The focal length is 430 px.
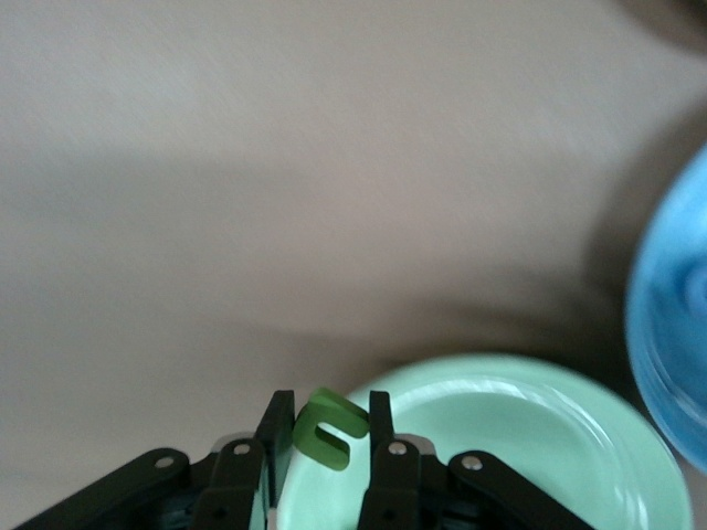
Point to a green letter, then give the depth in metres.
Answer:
(309, 432), 0.141 metres

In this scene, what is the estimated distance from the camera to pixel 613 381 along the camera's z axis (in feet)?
0.710

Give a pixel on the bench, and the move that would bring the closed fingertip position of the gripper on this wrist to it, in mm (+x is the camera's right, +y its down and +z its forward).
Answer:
(276, 167), offset (-28, -111, 38)

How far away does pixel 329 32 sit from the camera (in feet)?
0.616

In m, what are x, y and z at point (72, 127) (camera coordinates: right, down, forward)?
(-0.136, -0.068, 0.203)

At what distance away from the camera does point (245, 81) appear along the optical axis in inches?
7.64

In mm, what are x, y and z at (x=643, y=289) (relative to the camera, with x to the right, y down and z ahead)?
(119, 8, 176)

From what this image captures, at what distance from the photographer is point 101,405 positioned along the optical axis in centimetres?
23.7

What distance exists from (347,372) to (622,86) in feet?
0.606

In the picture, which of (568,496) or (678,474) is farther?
(568,496)

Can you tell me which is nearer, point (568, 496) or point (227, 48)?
point (227, 48)

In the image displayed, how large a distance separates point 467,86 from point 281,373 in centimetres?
16.7

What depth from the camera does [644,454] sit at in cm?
20.3

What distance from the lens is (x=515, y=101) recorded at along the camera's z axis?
7.46 inches

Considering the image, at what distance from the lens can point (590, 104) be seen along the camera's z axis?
0.617ft

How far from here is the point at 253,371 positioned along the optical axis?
0.227 m

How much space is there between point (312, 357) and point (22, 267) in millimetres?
158

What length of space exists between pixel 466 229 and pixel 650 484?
156mm

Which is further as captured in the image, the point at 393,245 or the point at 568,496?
the point at 568,496
